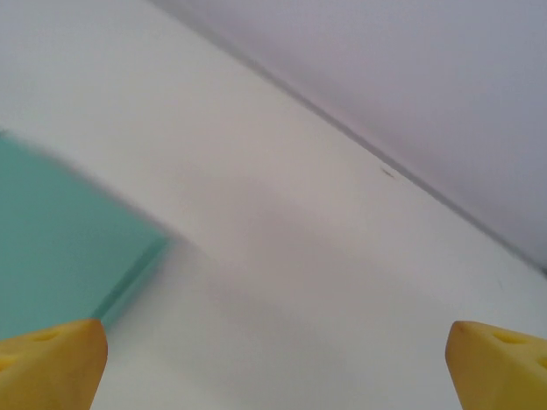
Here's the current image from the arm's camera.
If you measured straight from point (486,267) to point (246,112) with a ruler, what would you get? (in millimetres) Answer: 378 millimetres
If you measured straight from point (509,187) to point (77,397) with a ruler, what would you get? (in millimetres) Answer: 566 millimetres
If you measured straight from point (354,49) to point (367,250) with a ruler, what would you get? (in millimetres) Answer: 278 millimetres
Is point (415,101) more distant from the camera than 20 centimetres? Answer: Yes
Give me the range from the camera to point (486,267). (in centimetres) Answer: 45.3 centimetres
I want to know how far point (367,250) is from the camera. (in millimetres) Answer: 383 millimetres
